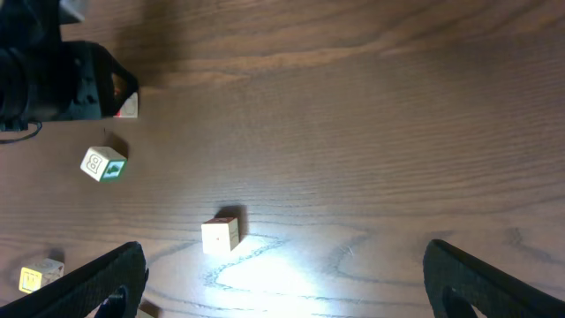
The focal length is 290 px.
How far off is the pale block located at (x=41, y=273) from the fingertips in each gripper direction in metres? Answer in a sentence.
The TCP reaches the pale block located at (x=41, y=273) after a tool-frame translation of 0.289 m left, 0.199 m down and 0.180 m forward.

